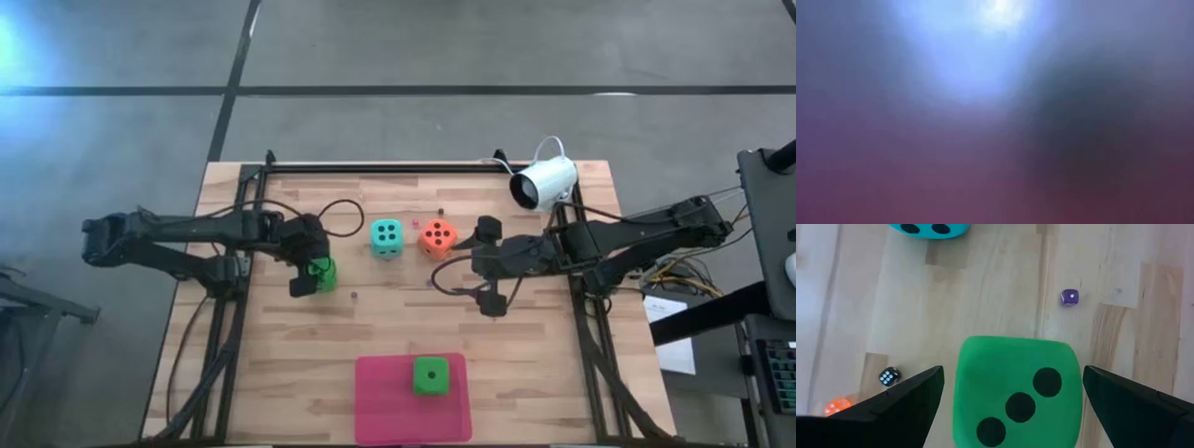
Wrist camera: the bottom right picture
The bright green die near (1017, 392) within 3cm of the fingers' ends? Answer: Yes
